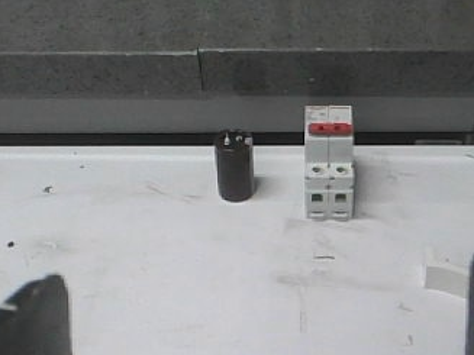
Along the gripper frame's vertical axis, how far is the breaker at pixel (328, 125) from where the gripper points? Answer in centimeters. 10.6 centimeters down.
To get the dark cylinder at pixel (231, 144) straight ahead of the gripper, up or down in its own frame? Down.
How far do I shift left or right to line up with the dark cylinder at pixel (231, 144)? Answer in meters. 0.028 meters left.
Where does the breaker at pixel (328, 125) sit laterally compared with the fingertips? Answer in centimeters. 4.3 centimeters right.
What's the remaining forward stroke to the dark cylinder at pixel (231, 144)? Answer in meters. About 0.405 meters.
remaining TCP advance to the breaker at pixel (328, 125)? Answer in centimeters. About 38.7 centimeters.
